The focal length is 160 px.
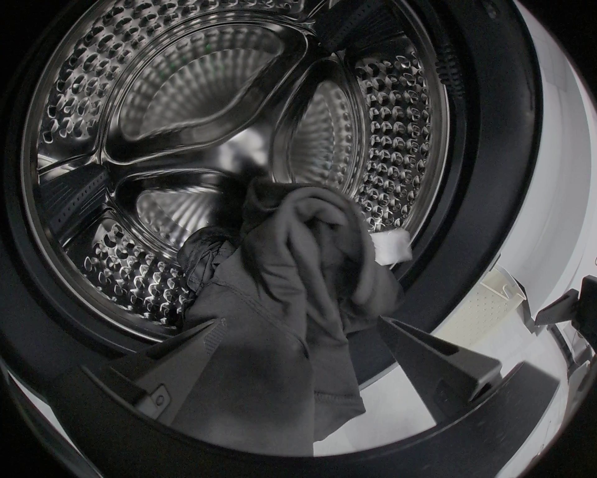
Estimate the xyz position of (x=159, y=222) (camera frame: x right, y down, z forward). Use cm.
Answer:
(-24.9, -2.9, 23.7)

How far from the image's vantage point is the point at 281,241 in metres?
0.099

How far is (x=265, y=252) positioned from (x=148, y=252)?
27.2cm

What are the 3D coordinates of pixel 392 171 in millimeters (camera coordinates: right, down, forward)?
(170, -120, 249)

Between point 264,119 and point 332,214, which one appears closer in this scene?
point 332,214

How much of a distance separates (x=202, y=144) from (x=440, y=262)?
12.35 inches

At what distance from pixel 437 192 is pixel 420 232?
42mm

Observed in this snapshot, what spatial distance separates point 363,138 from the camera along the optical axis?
28.9cm

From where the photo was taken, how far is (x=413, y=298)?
5.17 inches

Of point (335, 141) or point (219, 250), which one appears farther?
point (335, 141)

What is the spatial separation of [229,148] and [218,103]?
0.242ft

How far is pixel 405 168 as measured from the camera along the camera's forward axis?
0.224 metres

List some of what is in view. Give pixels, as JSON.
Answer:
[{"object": "door seal", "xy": [491, 155]}, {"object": "garment", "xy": [279, 299]}]

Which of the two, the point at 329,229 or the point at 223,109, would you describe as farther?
the point at 223,109

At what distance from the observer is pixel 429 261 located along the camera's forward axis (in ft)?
0.415

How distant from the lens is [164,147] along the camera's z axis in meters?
0.172

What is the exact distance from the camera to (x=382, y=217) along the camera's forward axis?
276mm

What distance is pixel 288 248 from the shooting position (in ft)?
0.330
